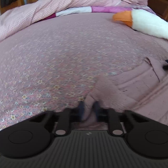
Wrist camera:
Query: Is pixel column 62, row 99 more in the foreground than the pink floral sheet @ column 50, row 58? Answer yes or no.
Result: yes
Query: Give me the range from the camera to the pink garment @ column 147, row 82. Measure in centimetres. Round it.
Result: 19
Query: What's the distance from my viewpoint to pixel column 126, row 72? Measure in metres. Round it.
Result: 0.21
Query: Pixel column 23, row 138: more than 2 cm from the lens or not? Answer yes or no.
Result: yes
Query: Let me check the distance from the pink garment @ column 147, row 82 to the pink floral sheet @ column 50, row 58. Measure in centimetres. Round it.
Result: 26
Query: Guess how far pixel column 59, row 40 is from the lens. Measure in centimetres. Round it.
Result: 32
